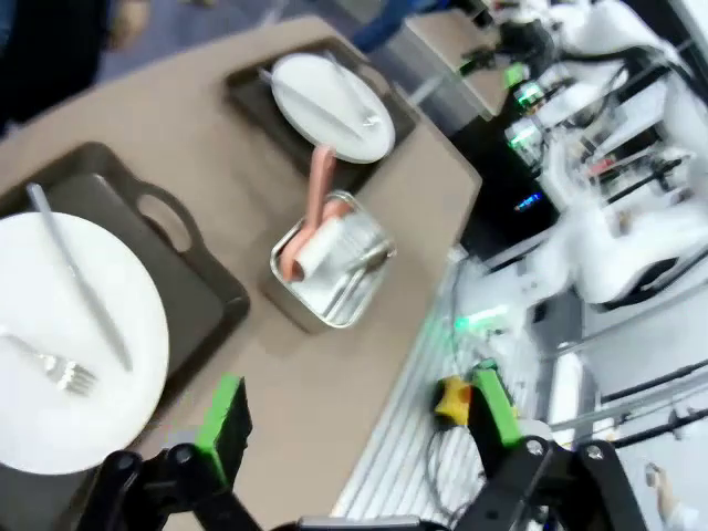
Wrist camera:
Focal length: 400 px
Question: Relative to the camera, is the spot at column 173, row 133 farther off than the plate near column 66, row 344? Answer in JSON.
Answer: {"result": true}

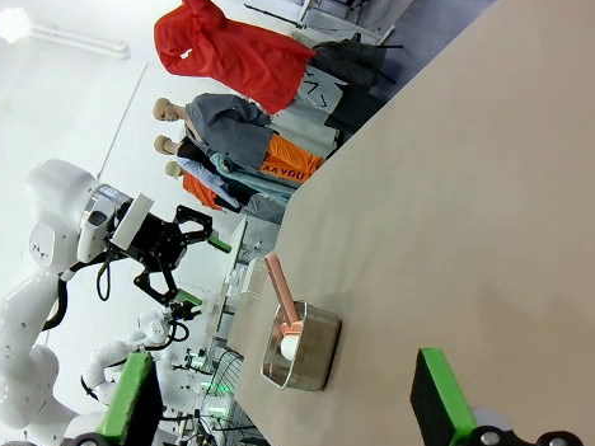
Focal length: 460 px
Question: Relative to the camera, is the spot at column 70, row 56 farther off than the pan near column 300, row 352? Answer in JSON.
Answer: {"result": true}

